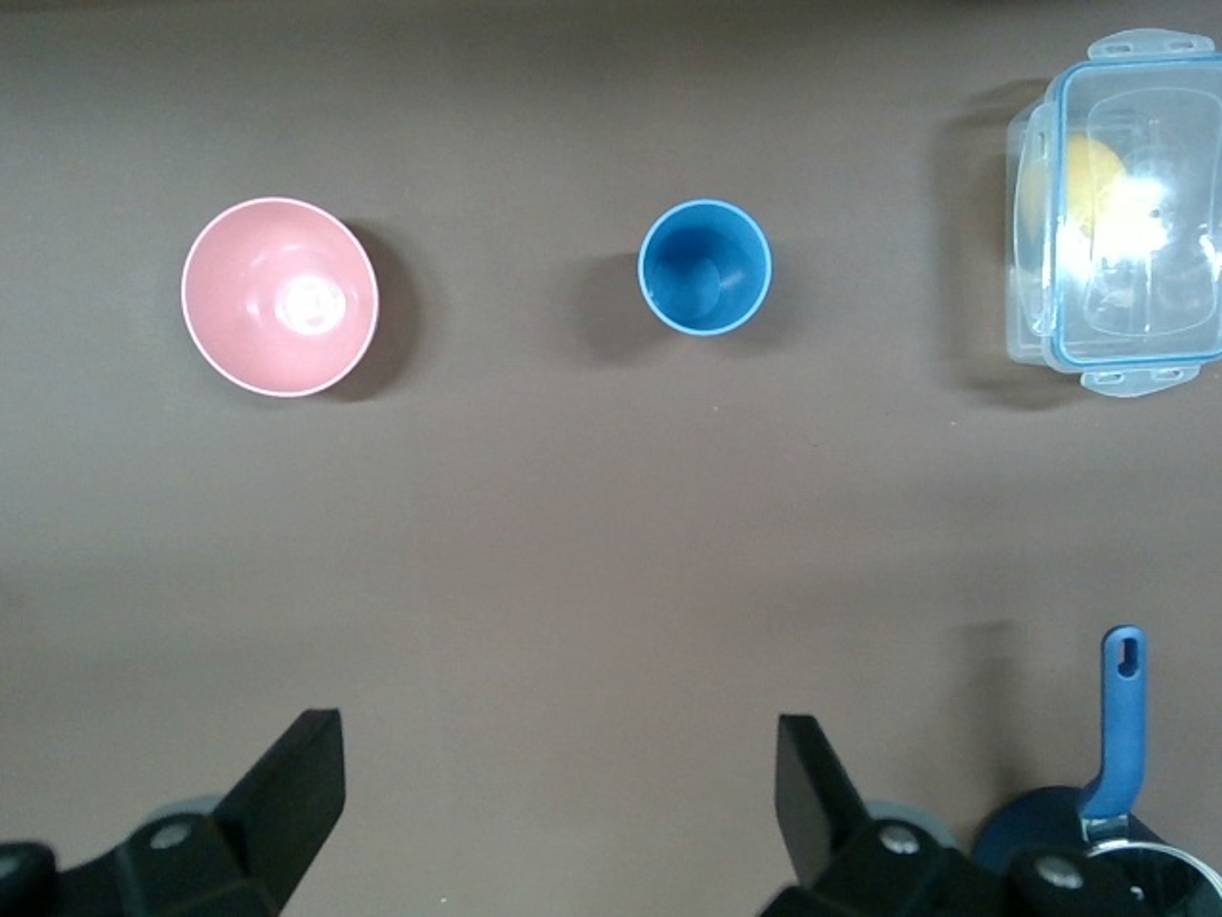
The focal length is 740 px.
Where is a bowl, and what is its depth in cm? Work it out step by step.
Location: (277, 277)
Edges: (279, 197), (279, 396)
Size in pixels = 396 - 197 = 199 px
Real size ~ 13.8 cm
Depth = focal length * real size / size in pixels = 740 * 13.8 / 199 = 51.3 cm
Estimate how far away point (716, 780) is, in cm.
62.1
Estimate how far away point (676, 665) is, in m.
0.61
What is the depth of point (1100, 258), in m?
0.54
